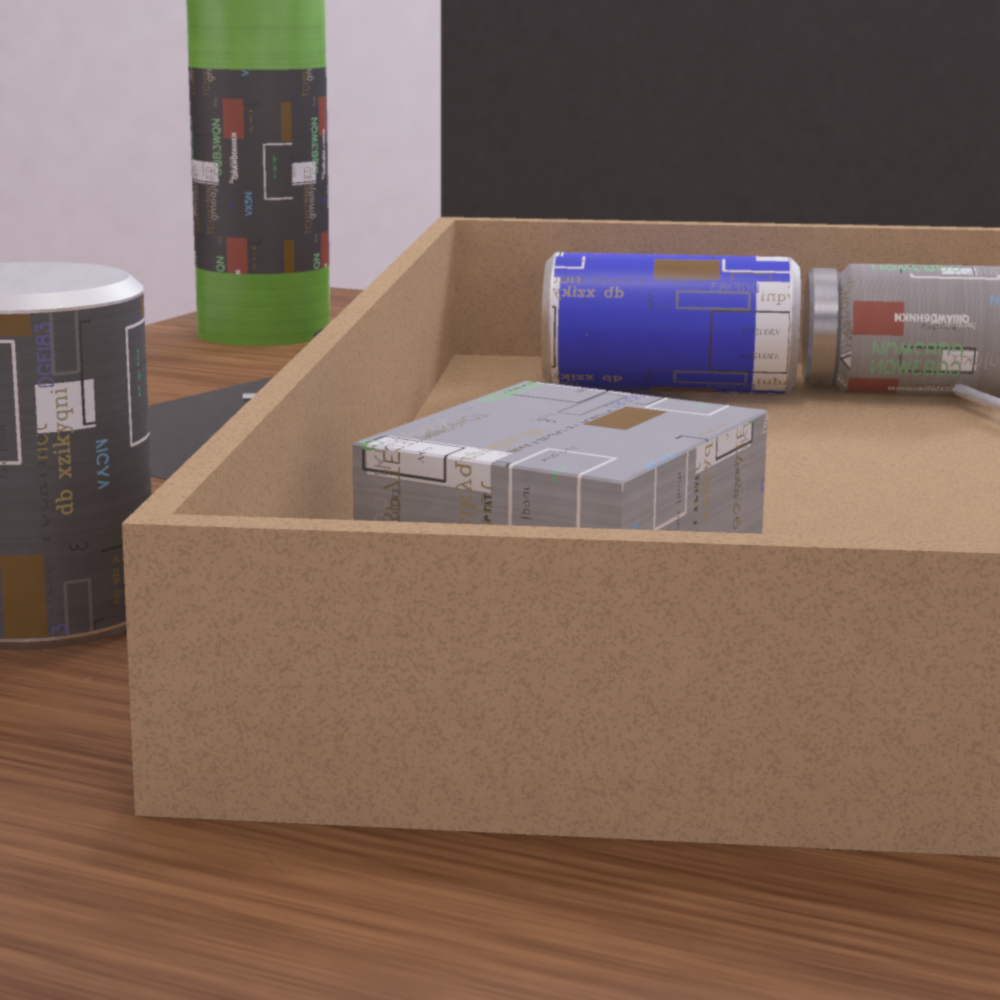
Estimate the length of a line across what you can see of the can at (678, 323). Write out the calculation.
Physical size ≈ 12.1 cm
Opposite edges: (541, 320), (799, 326)
Size in the image = √((799 - 541)² + (326 - 320)²) = 258 px
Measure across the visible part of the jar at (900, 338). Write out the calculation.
Physical size ≈ 6.2 cm
Opposite edges: (900, 394), (902, 265)
Size in the image = √((902 - 900)² + (394 - 265)²) = 129 px
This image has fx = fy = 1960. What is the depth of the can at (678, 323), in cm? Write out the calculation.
Depth = focal length × physical size / size in the image = 1960 × 12.1 / 258 = 91.9 cm
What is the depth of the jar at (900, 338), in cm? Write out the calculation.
Depth = focal length × physical size / size in the image = 1960 × 6.2 / 129 = 94.2 cm
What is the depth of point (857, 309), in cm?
92.6
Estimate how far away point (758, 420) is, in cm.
67.2
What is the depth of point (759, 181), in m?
1.41
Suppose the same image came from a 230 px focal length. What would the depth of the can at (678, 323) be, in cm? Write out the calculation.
Depth = focal length × physical size / size in the image = 230 × 12.1 / 258 = 10.8 cm
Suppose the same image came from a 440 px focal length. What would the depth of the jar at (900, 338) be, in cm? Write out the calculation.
Depth = focal length × physical size / size in the image = 440 × 6.2 / 129 = 21.1 cm
